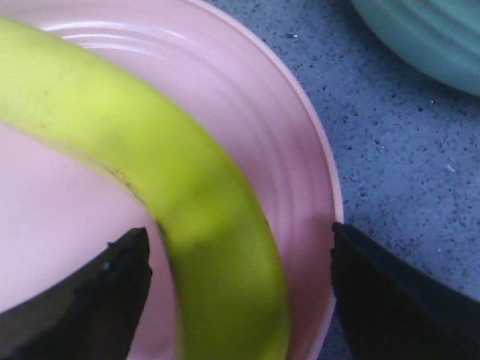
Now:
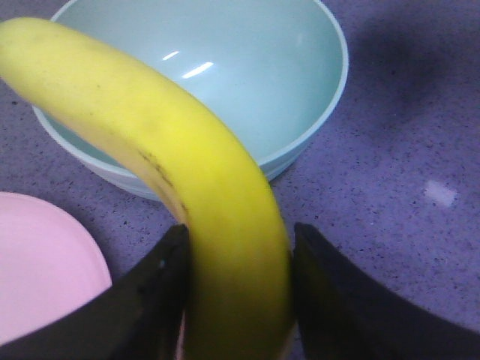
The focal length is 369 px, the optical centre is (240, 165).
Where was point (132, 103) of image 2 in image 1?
moved
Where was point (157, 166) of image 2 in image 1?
moved
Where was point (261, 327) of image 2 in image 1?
moved
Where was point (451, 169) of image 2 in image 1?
out of view
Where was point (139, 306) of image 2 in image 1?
on the gripper
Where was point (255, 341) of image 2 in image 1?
moved
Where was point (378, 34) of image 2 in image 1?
out of view
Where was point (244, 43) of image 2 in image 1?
out of view
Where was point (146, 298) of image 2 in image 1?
on the gripper
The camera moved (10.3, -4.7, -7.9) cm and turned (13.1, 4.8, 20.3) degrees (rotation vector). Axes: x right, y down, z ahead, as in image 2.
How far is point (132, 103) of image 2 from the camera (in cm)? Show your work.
Same point in image 1: it moved, so can't triangulate
Depth by eye ≈ 11.4 cm
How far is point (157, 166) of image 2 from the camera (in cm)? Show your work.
Same point in image 1: it moved, so can't triangulate
Depth by eye ≈ 10.9 cm
